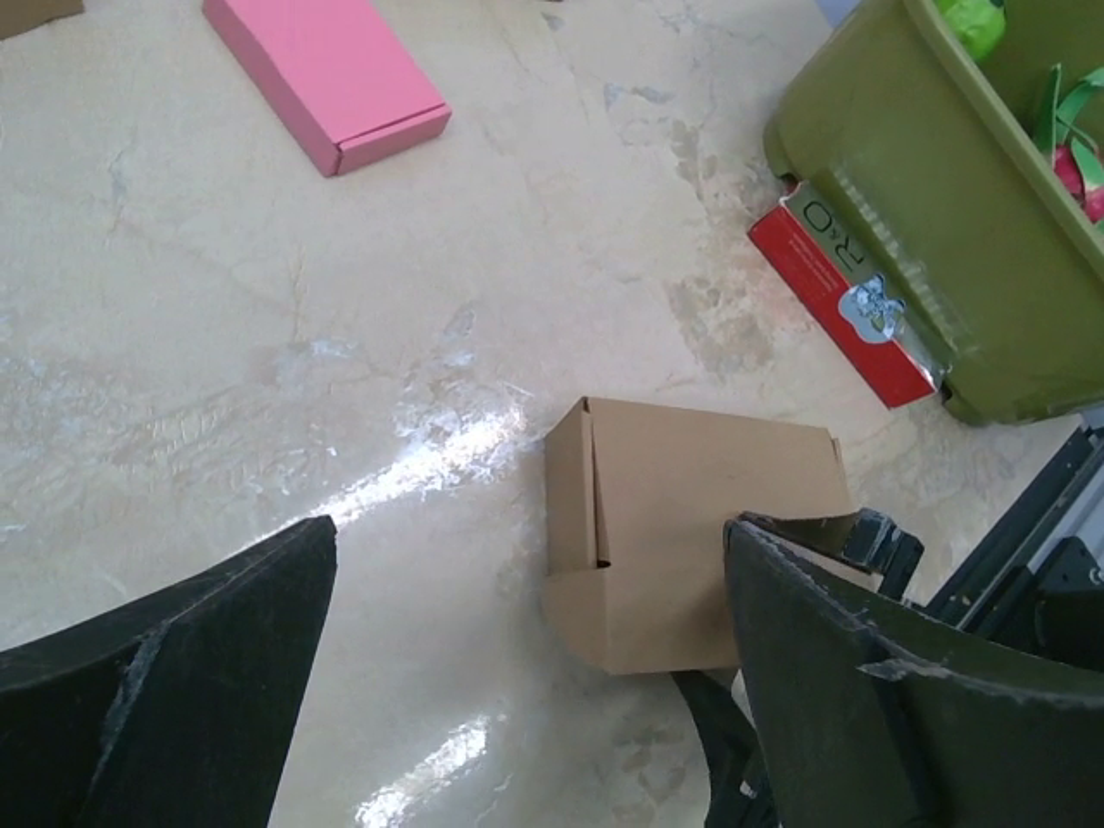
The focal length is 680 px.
- If you read the photo like a line of English text, does the box at <825, 266> come before or after the middle?
- after
- Want the box at <825, 266> closer to the image centre? Push it from which side, right or left?
- right
